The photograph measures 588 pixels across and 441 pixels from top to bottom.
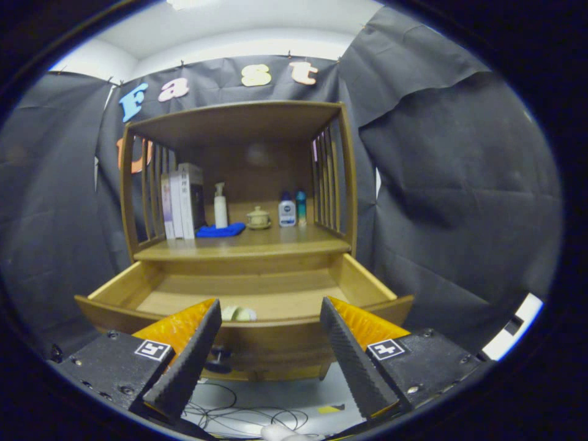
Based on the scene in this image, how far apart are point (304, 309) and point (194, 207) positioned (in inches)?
19.31

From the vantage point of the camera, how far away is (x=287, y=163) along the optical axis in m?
0.738

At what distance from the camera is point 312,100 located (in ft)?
3.396

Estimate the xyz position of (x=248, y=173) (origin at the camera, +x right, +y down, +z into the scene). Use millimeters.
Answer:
(-171, -209, 721)

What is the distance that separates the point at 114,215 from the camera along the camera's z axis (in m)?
0.845

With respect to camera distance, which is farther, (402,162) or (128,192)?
(402,162)

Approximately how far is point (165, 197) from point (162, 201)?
23 millimetres

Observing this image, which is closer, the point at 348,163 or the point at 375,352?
the point at 375,352

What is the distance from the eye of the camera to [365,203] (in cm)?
106.9

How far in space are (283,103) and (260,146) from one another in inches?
13.25

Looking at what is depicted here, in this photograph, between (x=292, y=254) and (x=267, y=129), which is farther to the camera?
(x=267, y=129)

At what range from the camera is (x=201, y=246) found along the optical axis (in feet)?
1.566

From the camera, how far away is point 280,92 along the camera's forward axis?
986 mm

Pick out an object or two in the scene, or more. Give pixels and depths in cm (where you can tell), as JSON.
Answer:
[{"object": "drawer", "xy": [244, 294], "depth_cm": 42.7}, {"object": "cabinet", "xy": [237, 184], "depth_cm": 72.1}, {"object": "worktop", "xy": [268, 241], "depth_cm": 53.0}, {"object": "dark knob", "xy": [219, 354]}]

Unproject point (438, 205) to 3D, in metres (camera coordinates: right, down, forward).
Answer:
(0.554, -0.067, 0.596)

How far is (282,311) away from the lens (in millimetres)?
357

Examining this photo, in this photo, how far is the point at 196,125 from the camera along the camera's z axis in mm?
446

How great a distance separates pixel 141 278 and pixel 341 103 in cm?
71.8
